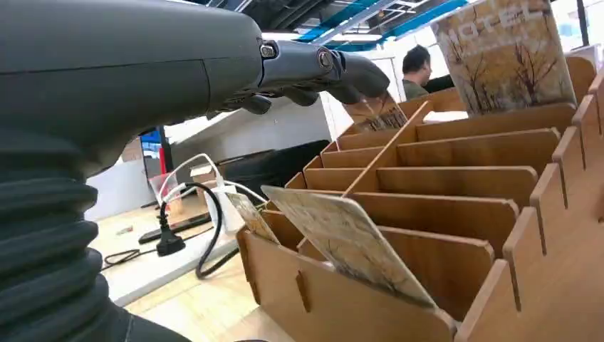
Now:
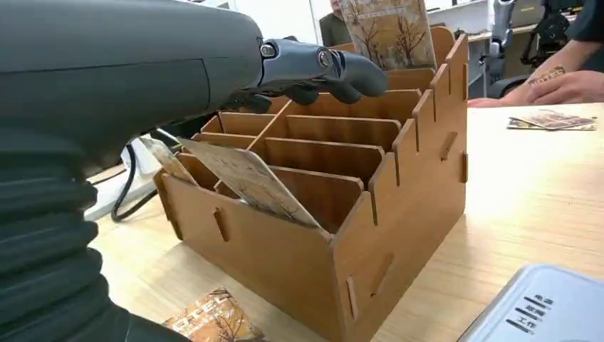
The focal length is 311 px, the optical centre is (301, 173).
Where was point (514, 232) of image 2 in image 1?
out of view
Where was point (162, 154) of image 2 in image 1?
[247, 210]
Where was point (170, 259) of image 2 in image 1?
[246, 325]
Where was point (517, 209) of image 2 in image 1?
out of view
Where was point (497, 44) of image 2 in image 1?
out of view
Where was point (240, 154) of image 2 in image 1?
[336, 205]
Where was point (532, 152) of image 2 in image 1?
out of view
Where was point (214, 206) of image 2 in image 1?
[297, 269]
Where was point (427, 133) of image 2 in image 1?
[576, 184]
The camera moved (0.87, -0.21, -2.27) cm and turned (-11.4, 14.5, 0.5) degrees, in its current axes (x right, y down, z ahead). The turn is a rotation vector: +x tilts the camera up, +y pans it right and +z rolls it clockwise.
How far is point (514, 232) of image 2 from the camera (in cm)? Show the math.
Same point in image 1: out of view, so can't triangulate
Estimated depth ~ 21.3 cm
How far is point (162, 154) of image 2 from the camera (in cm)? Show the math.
Same point in image 1: (247, 210)
Lens distortion: small
Corrected for the turn = (247, 210) rotated by (11.4, -14.5, -0.5) degrees = (161, 149)
Parallax in y = 149 - 154 = -5 px, too small to triangulate
Estimated depth ~ 22.9 cm
